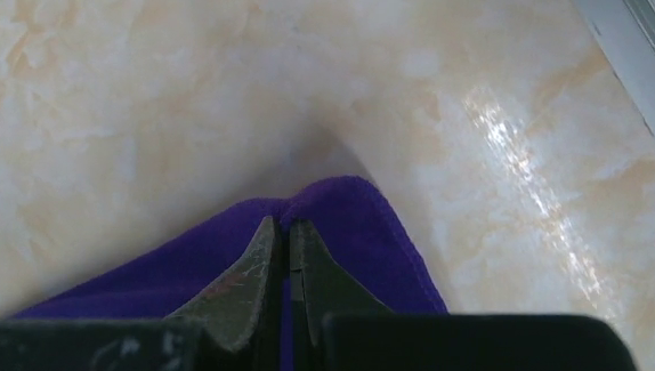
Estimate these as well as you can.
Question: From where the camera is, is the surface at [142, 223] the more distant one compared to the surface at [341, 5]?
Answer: Yes.

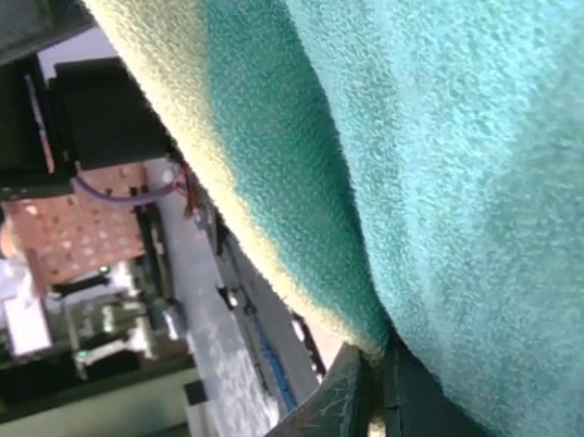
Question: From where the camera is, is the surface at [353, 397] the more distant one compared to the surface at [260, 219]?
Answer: No.

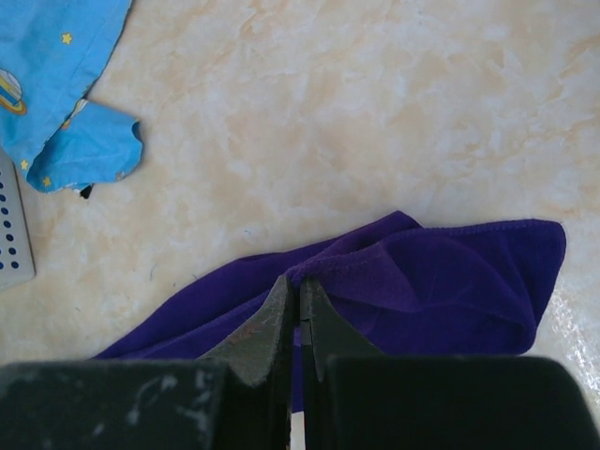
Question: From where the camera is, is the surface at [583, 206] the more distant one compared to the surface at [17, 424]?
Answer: Yes.

